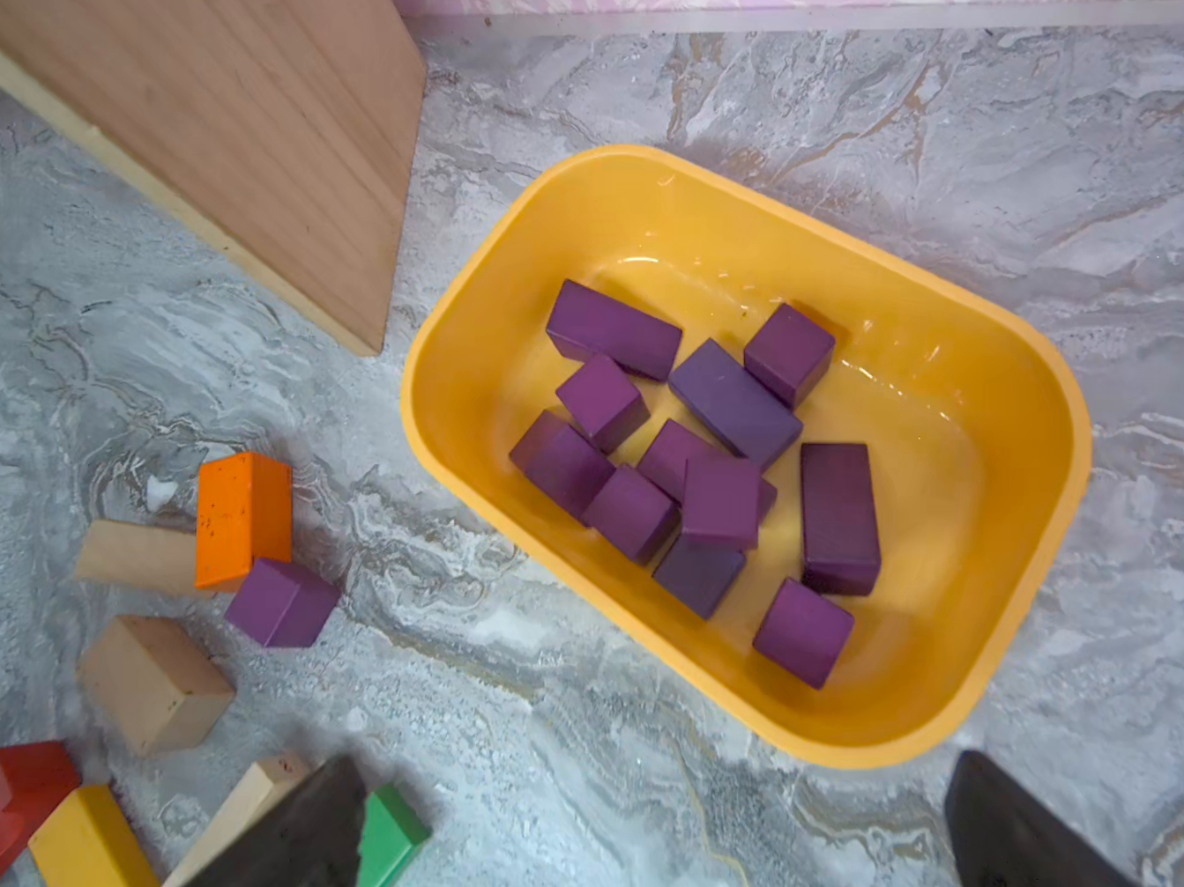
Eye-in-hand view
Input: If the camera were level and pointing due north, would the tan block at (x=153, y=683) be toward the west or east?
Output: west
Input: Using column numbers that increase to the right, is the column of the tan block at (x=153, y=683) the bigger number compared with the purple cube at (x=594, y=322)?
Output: no
